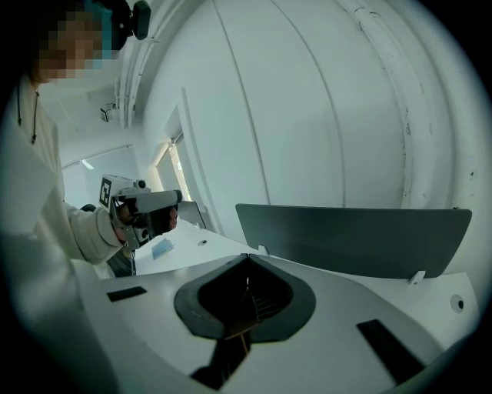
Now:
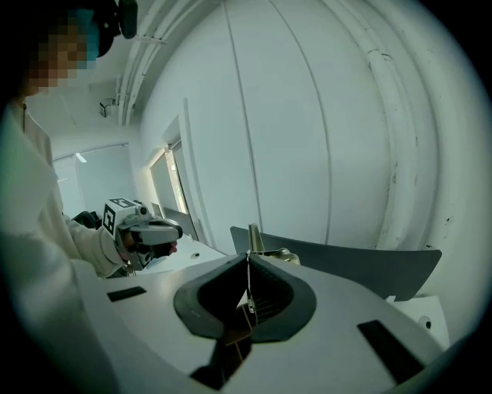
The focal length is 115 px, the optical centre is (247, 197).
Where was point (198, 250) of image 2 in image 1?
[206, 237]
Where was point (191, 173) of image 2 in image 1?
[194, 159]
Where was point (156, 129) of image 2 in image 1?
[157, 125]
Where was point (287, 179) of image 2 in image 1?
[293, 145]
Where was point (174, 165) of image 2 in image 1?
[179, 161]
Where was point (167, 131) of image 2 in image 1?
[169, 123]
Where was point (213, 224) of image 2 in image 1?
[219, 209]
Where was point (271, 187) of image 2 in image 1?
[276, 156]
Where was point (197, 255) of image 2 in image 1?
[204, 242]
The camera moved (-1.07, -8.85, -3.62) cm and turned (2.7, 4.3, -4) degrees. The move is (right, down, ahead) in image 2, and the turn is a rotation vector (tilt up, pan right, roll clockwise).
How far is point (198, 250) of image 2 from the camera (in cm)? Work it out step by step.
In image 1: (206, 237)
Lens distortion: too large to triangulate
Depth ≈ 75.4 cm
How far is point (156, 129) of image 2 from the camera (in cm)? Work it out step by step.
In image 1: (157, 125)
Lens distortion: too large to triangulate
Depth ≈ 100.6 cm
